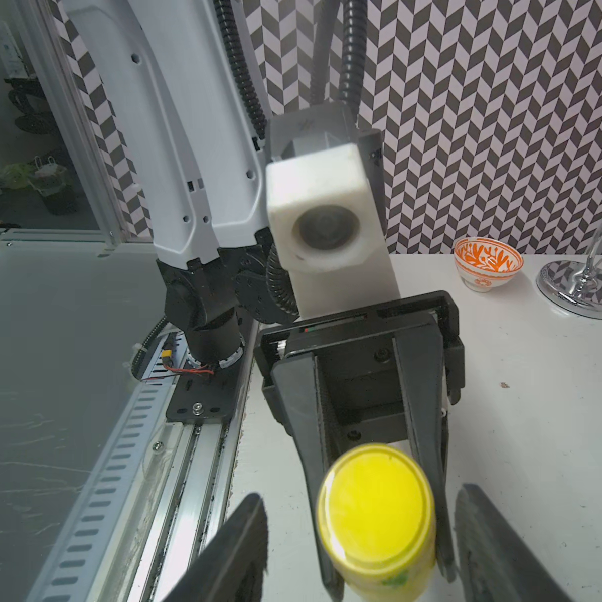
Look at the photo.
What's the distance from my viewpoint to the lid at (x=375, y=504) (millimetres)? A rough figure will do. Answer in a sentence.
Answer:
That's 92 mm.
Please report the up or down distance, in the wrist camera image, between the gripper's pointing line and the lid at (x=375, y=504). (Unit: millimetres) A rough figure will do. Answer in a sentence.
Answer:
Shift 3 mm up to line up.
How far left/right must the TCP travel to sit in line with the lid at (x=375, y=504) (millimetres)? A rough figure will do. Tell me briefly.
Answer:
8 mm right or so.
